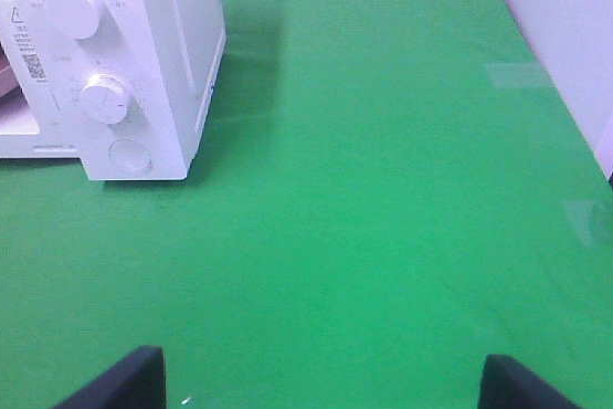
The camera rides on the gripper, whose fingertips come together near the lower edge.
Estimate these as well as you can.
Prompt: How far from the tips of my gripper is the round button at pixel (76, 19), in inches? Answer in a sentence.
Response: Distance from the claw tips to the round button at pixel (76, 19) is estimated at 14.8 inches.

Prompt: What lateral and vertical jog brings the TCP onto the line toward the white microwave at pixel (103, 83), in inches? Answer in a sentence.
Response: For the TCP to aim directly at the white microwave, the required in-plane correction is 6.6 inches to the left and 1.4 inches up.

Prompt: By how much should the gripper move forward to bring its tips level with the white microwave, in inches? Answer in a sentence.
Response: The axial distance from the jaws to the white microwave is 13.8 inches.

